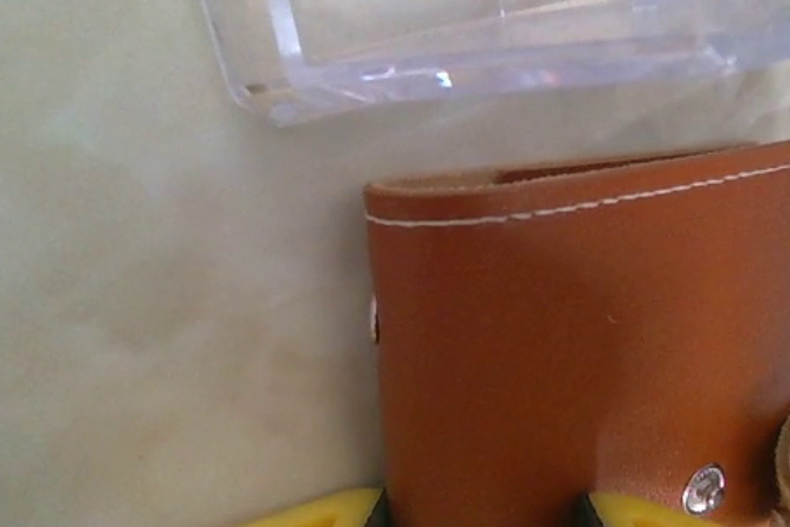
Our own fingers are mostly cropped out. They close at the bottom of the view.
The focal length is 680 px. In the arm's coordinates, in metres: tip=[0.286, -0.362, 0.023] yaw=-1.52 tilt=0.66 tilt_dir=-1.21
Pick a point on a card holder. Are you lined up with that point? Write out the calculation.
Card holder: at (596, 354)
Where the gripper would land if lowered vertically: (486, 521)
Error right in the image ~ 0.009 m
Error up in the image ~ 0.026 m
Image right, in the arm's axes = (cos(yaw), sin(yaw)) = (cos(-1.52), sin(-1.52)) = (0.051, -0.999)
Image up, in the arm's axes = (-sin(yaw), cos(yaw)) = (0.999, 0.051)
Move = error right * image right + error up * image up = 0.009 * (0.051, -0.999) + 0.026 * (0.999, 0.051) = (0.026, -0.008) m
Goal = tip + move = (0.286, -0.362) + (0.026, -0.008) = (0.312, -0.370) m
Length of the move = sqrt(0.026**2 + (-0.008)**2) = 0.027 m
Lined up (within 0.02 m)? 0.027 >= 0.02, so no
